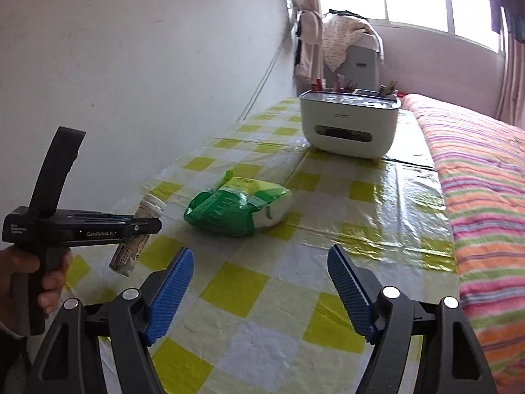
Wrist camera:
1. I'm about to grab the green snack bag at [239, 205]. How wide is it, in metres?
0.080 metres
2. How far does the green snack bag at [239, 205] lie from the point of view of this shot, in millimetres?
264 millimetres
